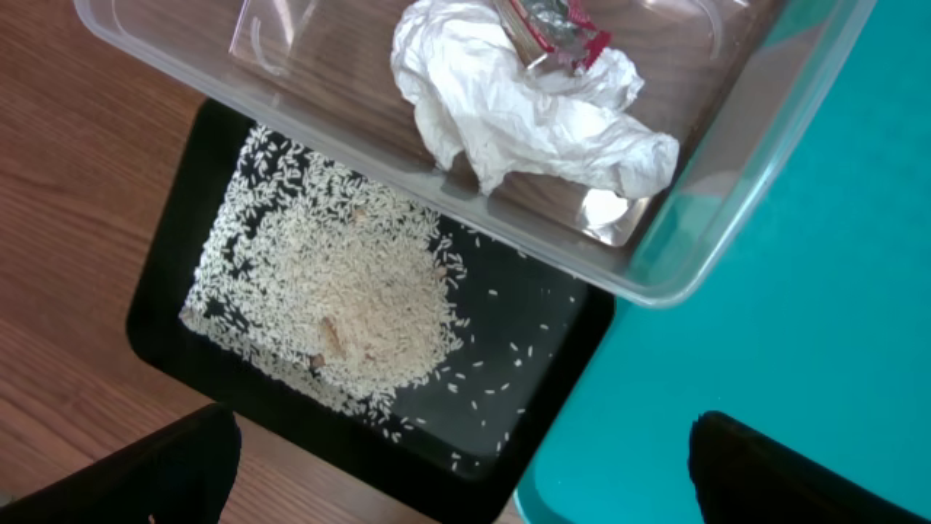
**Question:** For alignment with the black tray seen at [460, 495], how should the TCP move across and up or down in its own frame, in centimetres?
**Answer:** The in-plane displacement from the gripper axis to the black tray seen at [460, 495] amounts to 0.5 cm to the left and 21.1 cm down.

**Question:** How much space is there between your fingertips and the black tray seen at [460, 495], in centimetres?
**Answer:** The straight-line distance between the gripper tips and the black tray is 25.7 cm.

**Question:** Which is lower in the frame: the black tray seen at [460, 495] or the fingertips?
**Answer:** The black tray seen at [460, 495] is lower in the frame.

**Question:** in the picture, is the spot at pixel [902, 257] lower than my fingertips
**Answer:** No.

